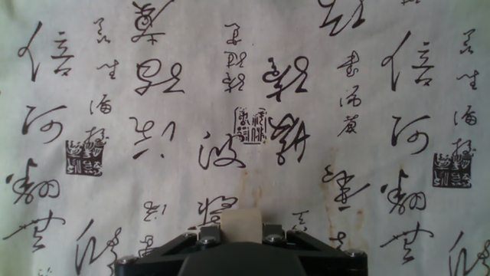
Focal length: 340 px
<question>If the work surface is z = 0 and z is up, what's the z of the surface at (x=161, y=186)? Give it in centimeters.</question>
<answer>0.0 centimetres</answer>
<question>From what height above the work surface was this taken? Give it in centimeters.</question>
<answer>29.0 centimetres</answer>
